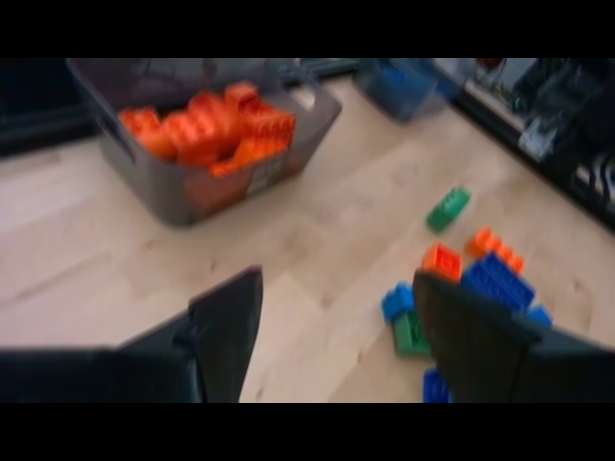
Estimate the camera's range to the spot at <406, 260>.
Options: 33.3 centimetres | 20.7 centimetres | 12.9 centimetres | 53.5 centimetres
33.3 centimetres
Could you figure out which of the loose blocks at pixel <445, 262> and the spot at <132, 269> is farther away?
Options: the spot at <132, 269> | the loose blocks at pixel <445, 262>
the loose blocks at pixel <445, 262>
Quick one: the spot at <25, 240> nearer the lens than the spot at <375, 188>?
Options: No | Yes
Yes
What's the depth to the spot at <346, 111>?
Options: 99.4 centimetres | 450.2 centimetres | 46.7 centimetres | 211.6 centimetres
46.7 centimetres
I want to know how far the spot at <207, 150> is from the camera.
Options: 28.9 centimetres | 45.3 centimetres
28.9 centimetres
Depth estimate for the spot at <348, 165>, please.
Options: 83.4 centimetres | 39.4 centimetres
39.4 centimetres
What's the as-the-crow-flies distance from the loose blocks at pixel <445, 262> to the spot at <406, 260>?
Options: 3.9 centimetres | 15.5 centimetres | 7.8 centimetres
3.9 centimetres
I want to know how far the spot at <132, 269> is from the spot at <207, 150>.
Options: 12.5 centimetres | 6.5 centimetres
12.5 centimetres
